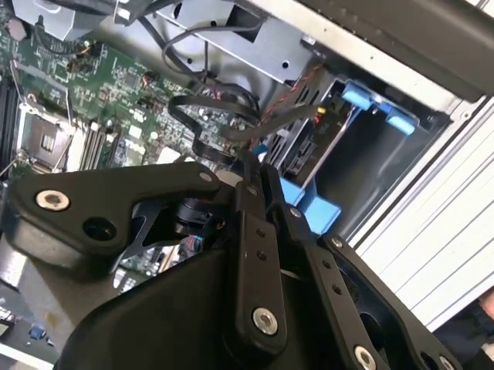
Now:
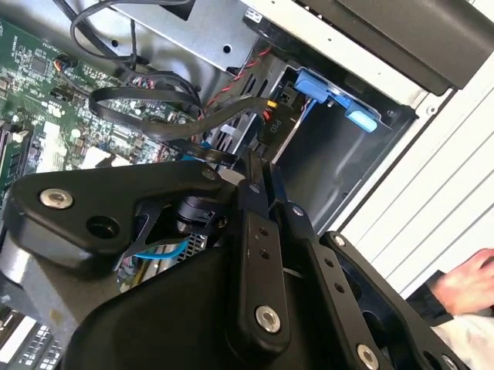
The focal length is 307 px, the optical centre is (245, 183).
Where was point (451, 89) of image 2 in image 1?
[485, 97]
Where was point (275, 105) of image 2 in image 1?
[325, 111]
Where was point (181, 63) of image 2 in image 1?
[244, 77]
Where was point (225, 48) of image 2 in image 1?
[284, 64]
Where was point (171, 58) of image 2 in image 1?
[236, 73]
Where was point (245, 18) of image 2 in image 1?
[301, 41]
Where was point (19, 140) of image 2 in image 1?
[111, 140]
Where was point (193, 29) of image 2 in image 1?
[257, 49]
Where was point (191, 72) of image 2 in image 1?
[252, 84]
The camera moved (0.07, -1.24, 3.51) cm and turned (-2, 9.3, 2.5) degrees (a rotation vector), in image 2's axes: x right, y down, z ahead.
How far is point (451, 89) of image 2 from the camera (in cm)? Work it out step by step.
In image 1: (485, 97)
Lens distortion: small
With the camera's turn undone = (485, 97) rotated by (2, -9.3, -2.5) degrees = (411, 86)
Parallax in x = 411 - 451 = -40 px
Pixels from centre = 411 - 245 = 166 px
Depth = (focal length · move right - pixels from centre · move ahead) / parallax = (307 · 0.07 - 166 · 3.51) / (-40) = (21.49 - 582.66) / (-40) = -561.17 / (-40) = 14.0 cm
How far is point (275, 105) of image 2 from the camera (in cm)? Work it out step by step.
In image 1: (325, 111)
Lens distortion: small
With the camera's turn undone = (325, 111) rotated by (2, -9.3, -2.5) degrees = (271, 99)
Parallax in y = 99 - 105 = -6 px, too small to triangulate
Depth by eye ≈ 15.4 cm
